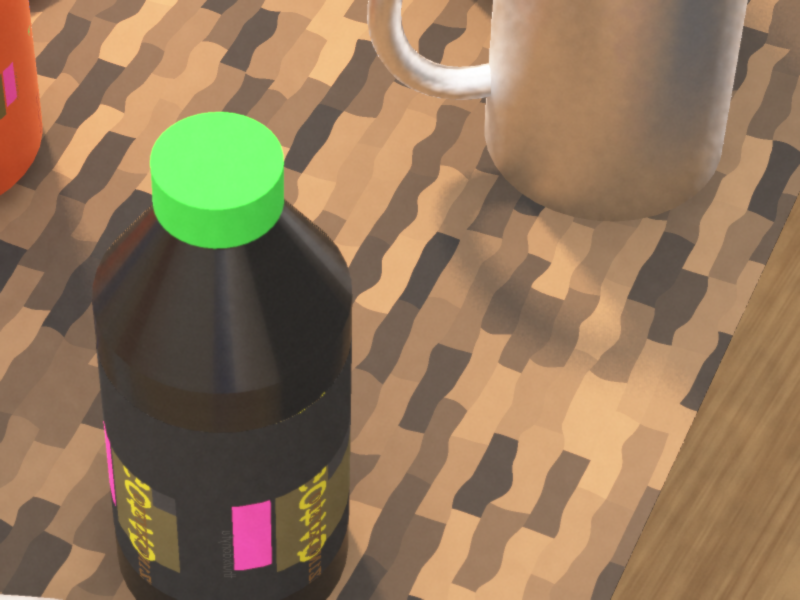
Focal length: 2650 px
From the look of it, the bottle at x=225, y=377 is 24.0 in from the camera.
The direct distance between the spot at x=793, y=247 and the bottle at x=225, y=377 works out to 46.3 in.
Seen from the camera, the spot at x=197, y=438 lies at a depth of 24.6 in.
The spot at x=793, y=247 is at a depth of 68.7 in.
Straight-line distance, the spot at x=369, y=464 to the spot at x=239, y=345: 5.1 in.
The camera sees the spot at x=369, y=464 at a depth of 28.7 in.
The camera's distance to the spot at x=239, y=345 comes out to 23.9 in.
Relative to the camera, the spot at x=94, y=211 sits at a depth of 30.9 in.
